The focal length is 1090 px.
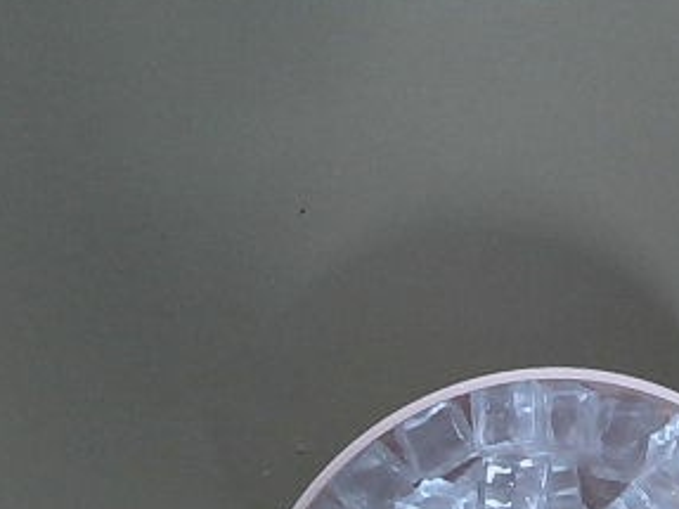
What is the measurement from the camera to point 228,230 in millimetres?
437

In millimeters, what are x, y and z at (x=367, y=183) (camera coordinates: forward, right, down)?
(432, 11, -28)

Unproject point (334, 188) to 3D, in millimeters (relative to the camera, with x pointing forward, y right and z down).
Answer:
(433, -1, -26)

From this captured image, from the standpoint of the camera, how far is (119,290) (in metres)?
0.440

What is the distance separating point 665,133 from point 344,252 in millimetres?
136

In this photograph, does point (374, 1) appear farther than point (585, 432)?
Yes

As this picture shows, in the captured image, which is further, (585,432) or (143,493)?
(143,493)

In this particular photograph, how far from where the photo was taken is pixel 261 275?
437 mm

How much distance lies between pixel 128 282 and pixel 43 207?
4.3 centimetres

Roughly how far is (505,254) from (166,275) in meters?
0.132

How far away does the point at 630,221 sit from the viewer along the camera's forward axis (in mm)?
426

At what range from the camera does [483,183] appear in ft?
1.409

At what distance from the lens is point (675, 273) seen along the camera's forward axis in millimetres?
426

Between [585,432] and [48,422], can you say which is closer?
[585,432]

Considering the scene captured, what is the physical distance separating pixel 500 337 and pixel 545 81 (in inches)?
4.05

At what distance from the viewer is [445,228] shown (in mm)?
431

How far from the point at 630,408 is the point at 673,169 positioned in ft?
0.388

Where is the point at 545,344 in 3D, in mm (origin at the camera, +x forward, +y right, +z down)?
(430, 82, 36)

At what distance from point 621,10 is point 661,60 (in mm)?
25

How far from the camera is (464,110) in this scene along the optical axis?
42.9cm

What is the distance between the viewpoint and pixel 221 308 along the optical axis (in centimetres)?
43.8
